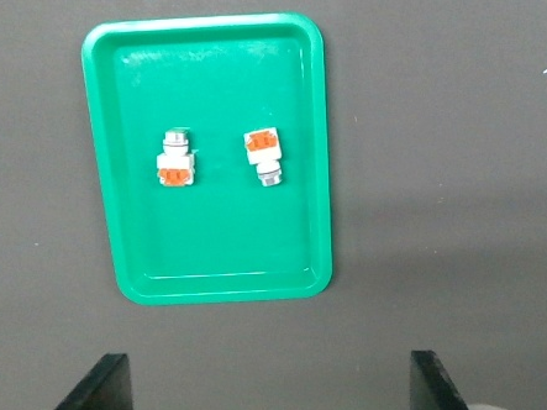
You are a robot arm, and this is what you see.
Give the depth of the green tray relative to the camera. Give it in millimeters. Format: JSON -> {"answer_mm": 599}
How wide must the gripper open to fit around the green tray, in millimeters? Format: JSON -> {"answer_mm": 264}
